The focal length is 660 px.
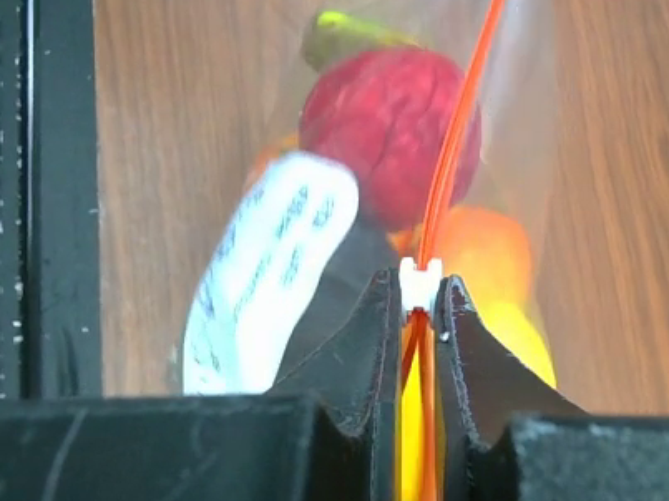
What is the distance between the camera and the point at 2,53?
1.257 feet

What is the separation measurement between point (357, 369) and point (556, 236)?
340mm

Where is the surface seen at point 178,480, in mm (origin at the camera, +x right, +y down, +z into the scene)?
(-7, 11, 33)

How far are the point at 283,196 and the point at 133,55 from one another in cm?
24.5

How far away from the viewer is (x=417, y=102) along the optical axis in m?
0.20

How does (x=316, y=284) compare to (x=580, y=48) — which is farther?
(x=580, y=48)

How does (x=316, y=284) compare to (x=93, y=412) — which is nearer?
(x=93, y=412)

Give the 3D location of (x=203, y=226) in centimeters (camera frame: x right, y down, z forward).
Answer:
(-7.3, -1.4, 38.3)

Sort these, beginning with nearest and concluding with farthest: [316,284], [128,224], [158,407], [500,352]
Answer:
[158,407], [500,352], [316,284], [128,224]

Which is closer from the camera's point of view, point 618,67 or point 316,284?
point 316,284

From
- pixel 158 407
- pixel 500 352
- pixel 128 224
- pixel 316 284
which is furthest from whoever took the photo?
pixel 128 224

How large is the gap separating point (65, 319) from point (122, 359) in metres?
0.04

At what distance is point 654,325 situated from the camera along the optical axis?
1.311 ft

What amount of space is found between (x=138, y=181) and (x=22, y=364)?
11.1 cm

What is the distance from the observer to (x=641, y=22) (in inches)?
17.01

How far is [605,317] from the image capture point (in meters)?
0.40

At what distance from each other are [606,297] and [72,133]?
33.3cm

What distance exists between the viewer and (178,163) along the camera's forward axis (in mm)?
387

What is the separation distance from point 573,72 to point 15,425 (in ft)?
1.45

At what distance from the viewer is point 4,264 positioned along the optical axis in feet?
1.21

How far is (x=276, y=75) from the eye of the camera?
1.312ft

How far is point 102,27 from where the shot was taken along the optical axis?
0.39 m

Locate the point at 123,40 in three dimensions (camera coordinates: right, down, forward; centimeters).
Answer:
(-12.3, -12.4, 39.4)
